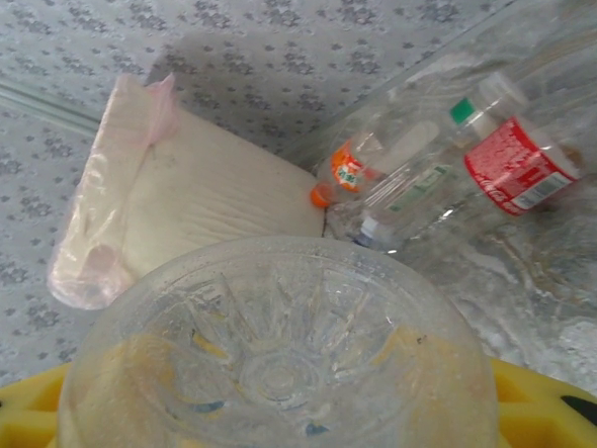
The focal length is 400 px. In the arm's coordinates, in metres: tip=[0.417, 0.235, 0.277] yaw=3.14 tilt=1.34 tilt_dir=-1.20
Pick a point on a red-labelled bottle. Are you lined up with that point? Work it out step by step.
Red-labelled bottle: at (515, 168)
Spot straight below the gripper: (279, 355)
Error right in the picture: about 0.007 m
Error up in the picture: about 0.157 m
Picture right, in the arm's axes = (cos(yaw), sin(yaw)) = (cos(3.14), sin(3.14)) = (-1.000, 0.002)
Picture up, in the arm's axes = (-sin(yaw), cos(yaw)) = (-0.002, -1.000)
Move = error right * picture right + error up * picture up = 0.007 * (-1.000, 0.002) + 0.157 * (-0.002, -1.000) = (-0.007, -0.157) m
Goal = tip + move = (0.417, 0.235) + (-0.007, -0.157) = (0.410, 0.078) m
Distance to move = sqrt((-0.007)^2 + (-0.157)^2) = 0.157 m
Lined up (within 0.02 m)? 0.157 >= 0.02, so no
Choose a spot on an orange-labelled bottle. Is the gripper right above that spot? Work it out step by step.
Orange-labelled bottle: at (349, 168)
Spot straight below the gripper: (279, 355)
Error right in the picture: about -0.143 m (measured in the arm's xy plane; from this camera angle, the point appears right of the landing spot)
Error up in the picture: about 0.287 m
Picture right, in the arm's axes = (cos(yaw), sin(yaw)) = (cos(3.14), sin(3.14)) = (-1.000, 0.002)
Picture up, in the arm's axes = (-sin(yaw), cos(yaw)) = (-0.002, -1.000)
Move = error right * picture right + error up * picture up = -0.143 * (-1.000, 0.002) + 0.287 * (-0.002, -1.000) = (0.142, -0.287) m
Goal = tip + move = (0.417, 0.235) + (0.142, -0.287) = (0.559, -0.052) m
Distance to move = sqrt(0.142^2 + (-0.287)^2) = 0.320 m
Lined up (within 0.02 m)? 0.320 >= 0.02, so no
